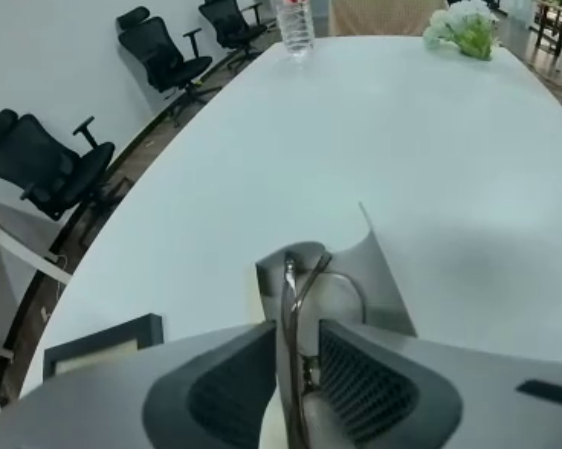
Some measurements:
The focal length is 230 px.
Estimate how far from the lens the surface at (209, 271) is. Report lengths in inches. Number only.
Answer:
7.4
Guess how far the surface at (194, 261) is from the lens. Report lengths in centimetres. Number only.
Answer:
19.6
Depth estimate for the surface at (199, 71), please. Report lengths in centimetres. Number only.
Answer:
180.5
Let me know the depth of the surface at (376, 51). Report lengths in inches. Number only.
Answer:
14.6
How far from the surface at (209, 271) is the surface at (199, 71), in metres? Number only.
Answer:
2.280
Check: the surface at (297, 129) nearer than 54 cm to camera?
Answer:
yes
